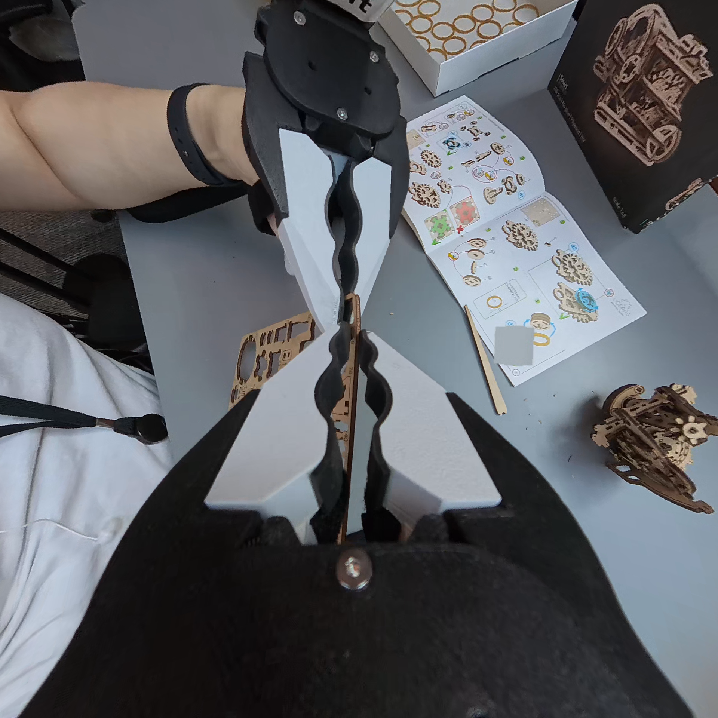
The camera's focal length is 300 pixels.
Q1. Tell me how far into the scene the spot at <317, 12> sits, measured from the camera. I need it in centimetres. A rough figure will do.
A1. 14 cm.

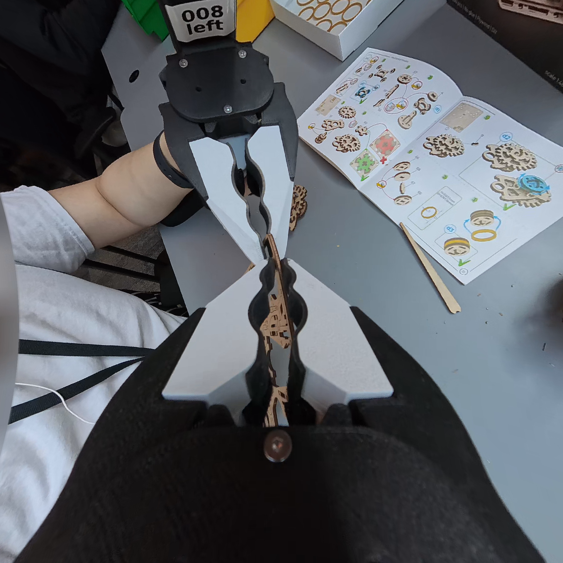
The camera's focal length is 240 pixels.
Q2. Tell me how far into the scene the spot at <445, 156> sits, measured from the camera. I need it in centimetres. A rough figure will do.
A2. 25 cm.

